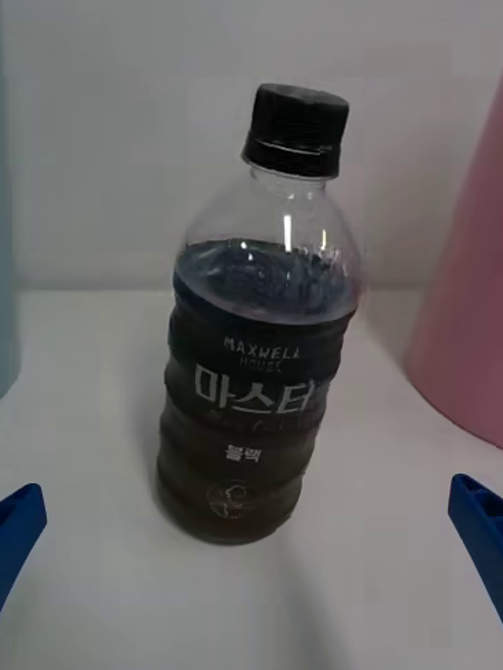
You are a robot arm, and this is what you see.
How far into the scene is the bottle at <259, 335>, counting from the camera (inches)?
6.9
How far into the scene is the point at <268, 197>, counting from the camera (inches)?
6.8
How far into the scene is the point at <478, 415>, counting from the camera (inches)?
13.1
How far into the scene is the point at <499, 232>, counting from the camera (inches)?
11.6
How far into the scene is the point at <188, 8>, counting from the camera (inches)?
13.2
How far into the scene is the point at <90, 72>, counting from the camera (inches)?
13.4
